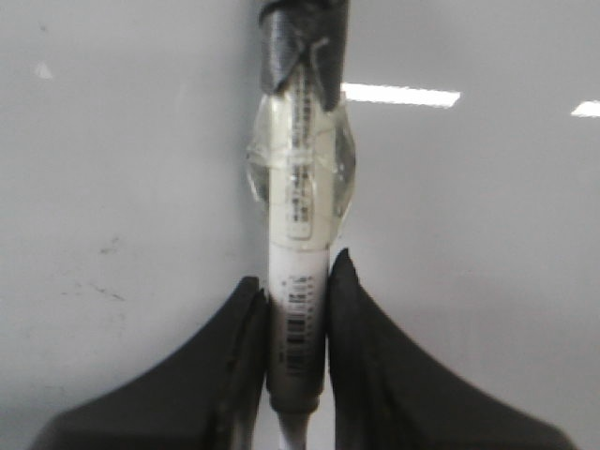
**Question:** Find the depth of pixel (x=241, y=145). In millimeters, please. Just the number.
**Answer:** 129

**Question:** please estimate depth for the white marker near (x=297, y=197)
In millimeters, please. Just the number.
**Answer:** 106

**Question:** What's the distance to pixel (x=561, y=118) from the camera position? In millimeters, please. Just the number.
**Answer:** 135

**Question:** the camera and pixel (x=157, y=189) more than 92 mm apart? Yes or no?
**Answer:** yes

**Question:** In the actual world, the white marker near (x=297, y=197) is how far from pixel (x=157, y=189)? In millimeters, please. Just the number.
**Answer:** 46

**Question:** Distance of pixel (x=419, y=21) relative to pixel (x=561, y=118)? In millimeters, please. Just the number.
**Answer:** 51

